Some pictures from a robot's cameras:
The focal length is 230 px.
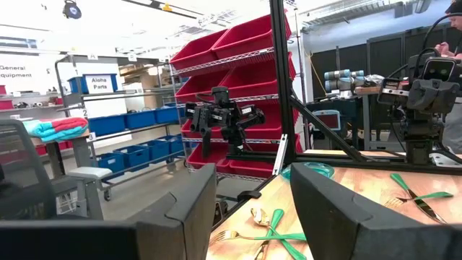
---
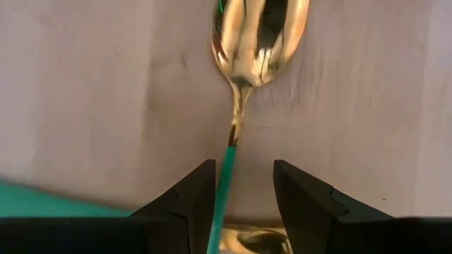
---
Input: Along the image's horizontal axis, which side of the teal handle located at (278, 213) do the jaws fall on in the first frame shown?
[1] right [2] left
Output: [2]
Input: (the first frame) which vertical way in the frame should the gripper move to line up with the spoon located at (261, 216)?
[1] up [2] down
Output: [2]
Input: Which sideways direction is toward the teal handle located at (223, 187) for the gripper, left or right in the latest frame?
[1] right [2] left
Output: [2]
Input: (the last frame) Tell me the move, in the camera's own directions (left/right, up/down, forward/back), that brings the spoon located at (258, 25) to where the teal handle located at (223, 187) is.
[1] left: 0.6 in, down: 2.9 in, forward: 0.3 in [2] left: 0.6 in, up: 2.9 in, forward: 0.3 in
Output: [1]
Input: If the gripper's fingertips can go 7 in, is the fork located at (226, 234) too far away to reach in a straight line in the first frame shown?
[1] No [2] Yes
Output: [2]
